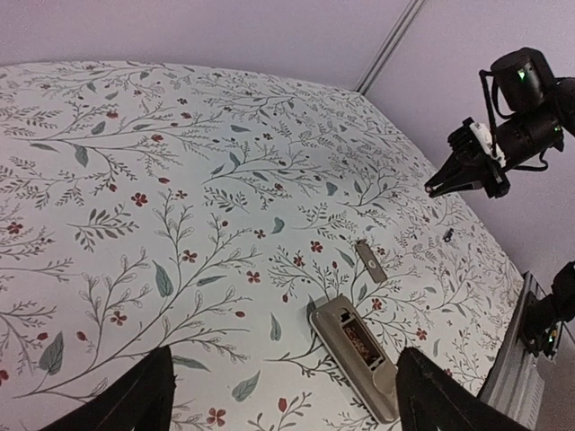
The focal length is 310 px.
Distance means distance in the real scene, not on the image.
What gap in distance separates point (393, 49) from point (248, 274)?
832 mm

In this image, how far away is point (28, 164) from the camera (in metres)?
0.237

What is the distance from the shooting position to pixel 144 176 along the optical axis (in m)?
0.301

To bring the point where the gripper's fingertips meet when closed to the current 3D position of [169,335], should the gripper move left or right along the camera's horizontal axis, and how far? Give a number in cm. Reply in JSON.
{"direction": "left", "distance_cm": 8.9}

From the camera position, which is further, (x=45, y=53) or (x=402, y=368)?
(x=45, y=53)

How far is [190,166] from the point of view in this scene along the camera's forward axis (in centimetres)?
34.2

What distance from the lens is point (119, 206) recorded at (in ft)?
0.863

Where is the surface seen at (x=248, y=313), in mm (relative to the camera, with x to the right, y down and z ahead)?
(-32, 89, 254)

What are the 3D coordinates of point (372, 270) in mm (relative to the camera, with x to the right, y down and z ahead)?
(106, 72, 356)

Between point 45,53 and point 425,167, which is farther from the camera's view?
point 425,167

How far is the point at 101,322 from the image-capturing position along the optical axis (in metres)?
0.191

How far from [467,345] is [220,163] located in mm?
411

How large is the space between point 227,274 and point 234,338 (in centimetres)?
6.1

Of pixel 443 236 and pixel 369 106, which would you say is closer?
pixel 443 236

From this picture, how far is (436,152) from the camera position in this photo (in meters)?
0.778

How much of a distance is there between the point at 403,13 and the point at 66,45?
84.7 centimetres

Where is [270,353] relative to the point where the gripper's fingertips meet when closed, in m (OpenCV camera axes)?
(-0.012, 0.067, 0.144)

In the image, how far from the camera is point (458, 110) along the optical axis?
27.71 inches

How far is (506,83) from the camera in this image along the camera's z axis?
0.274m

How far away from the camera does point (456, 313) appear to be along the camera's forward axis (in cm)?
37.7

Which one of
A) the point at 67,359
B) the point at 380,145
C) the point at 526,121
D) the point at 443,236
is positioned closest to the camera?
the point at 67,359

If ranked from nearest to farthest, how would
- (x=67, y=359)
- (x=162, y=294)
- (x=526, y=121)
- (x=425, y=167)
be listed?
1. (x=67, y=359)
2. (x=162, y=294)
3. (x=526, y=121)
4. (x=425, y=167)

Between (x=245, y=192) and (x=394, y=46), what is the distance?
74.6cm

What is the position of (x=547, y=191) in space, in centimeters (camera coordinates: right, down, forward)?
(64.9, -4.9, 56.4)

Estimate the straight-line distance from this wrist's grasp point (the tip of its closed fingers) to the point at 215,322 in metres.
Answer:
0.158

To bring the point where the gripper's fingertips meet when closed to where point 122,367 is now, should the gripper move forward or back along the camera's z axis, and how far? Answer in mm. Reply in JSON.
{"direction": "forward", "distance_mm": 84}

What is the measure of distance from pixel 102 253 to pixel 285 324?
17.1 cm
